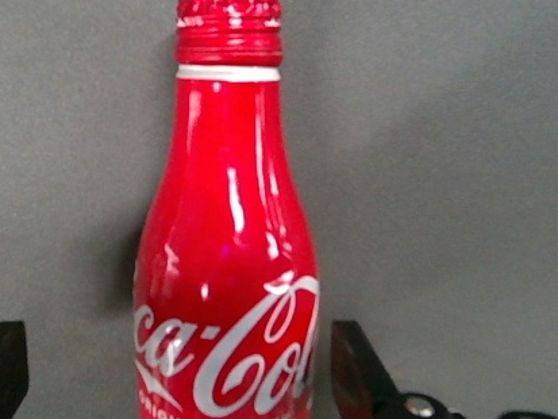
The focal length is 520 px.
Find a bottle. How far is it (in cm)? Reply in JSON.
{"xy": [224, 279], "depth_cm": 11.8}
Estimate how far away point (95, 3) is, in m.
0.157
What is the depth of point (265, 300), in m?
0.119
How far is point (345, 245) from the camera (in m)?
0.172
